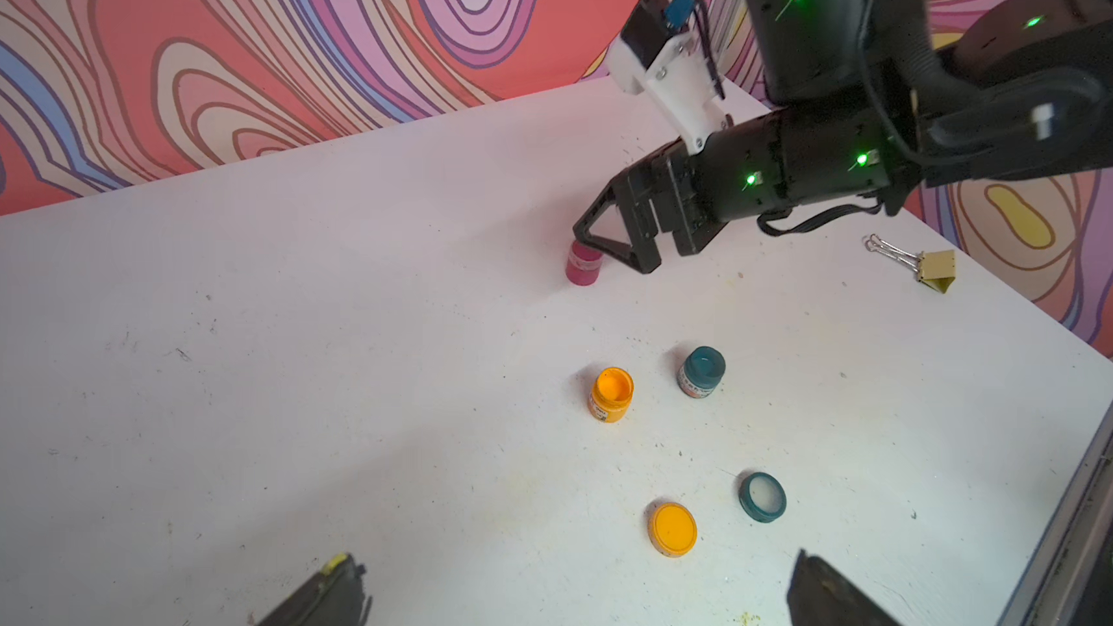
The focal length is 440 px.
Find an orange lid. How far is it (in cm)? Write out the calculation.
Pixel: (674, 530)
Opposite edges: (649, 529), (696, 529)
Apparent span = 696 − 649 = 47 px
Real span ≈ 3.4 cm
Distance = focal length × real span / apparent span = 440 × 3.4 / 47 = 31.8 cm
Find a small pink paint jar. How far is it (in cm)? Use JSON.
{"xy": [583, 265], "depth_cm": 41.5}
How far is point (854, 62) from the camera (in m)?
0.212
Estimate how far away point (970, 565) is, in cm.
33.7
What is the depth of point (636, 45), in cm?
27.3
